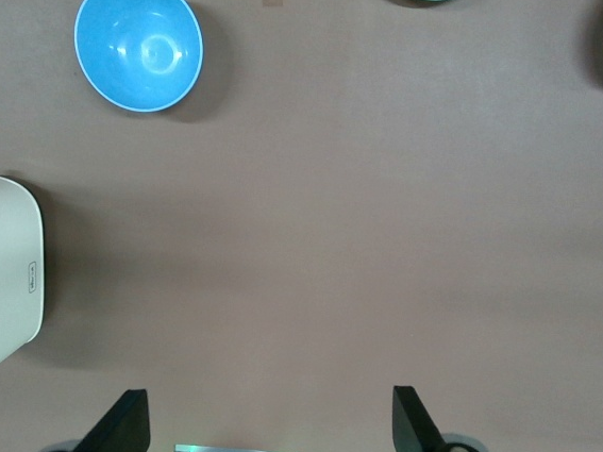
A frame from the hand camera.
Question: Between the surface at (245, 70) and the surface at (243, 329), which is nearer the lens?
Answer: surface at (245, 70)

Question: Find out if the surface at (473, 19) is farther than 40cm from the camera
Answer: yes

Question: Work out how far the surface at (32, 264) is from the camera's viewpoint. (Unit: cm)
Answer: 51.0

